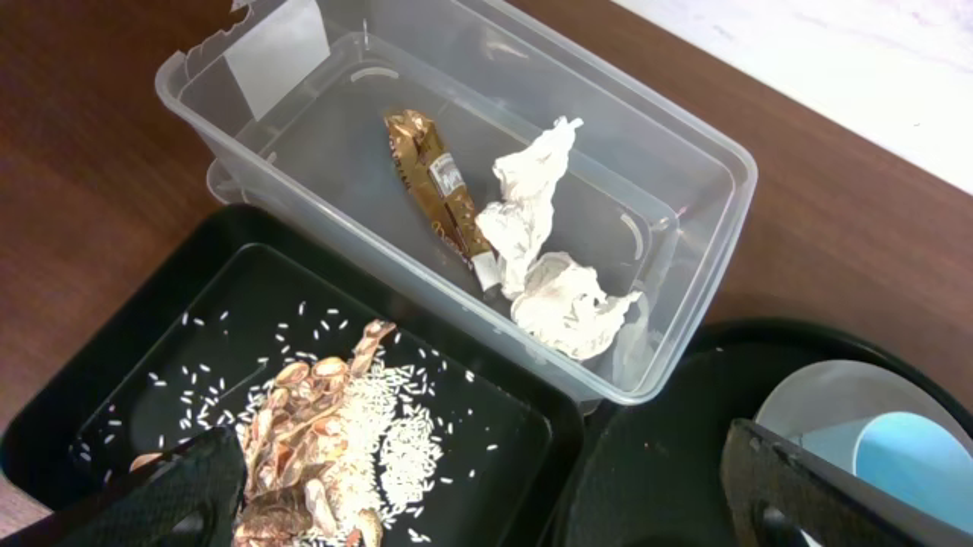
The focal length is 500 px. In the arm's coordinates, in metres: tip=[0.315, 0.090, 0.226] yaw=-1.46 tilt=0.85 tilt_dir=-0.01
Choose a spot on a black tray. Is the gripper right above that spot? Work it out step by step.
Black tray: pixel (248, 268)
Spot straight below the gripper: (431, 467)
Gap right in the picture ≈ -0.131 m
Gap up in the picture ≈ 0.125 m
Picture right, in the arm's axes = (cos(yaw), sin(yaw)) = (cos(-1.46), sin(-1.46)) = (0.111, -0.994)
Picture up, in the arm's axes = (-sin(yaw), cos(yaw)) = (0.994, 0.111)
Move = gap right × picture right + gap up × picture up = -0.131 × (0.111, -0.994) + 0.125 × (0.994, 0.111) = (0.110, 0.144) m
Target = tip + move = (0.315, 0.090) + (0.110, 0.144) = (0.425, 0.234) m
Distance to move = √(0.110² + 0.144²) = 0.181 m
Lined up (within 0.02 m)? 0.181 ≥ 0.02, so no
